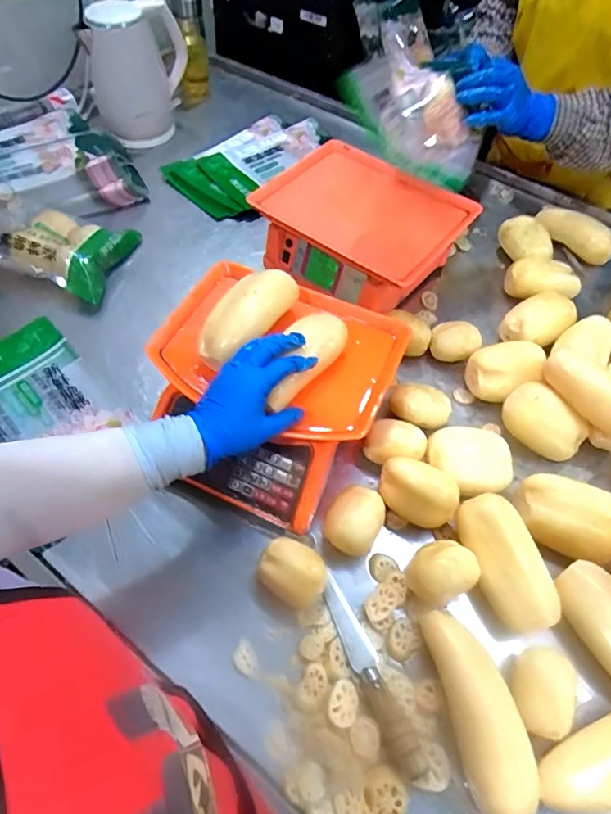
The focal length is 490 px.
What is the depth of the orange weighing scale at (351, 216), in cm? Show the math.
Edge pixels: (262, 186), (443, 266)
True size ~ 32.7 cm
Apparent size = sqrt((443 - 262)**2 + (266 - 186)**2) = 198 px
Distance from the camera = focal length * true size / apparent size = 490 * 32.7 / 198 = 80.9 cm
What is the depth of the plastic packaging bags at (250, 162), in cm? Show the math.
Edge pixels: (177, 191), (317, 125)
True size ~ 32.3 cm
Apparent size = sqrt((317 - 177)**2 + (191 - 125)**2) = 155 px
Distance from the camera = focal length * true size / apparent size = 490 * 32.3 / 155 = 102.1 cm
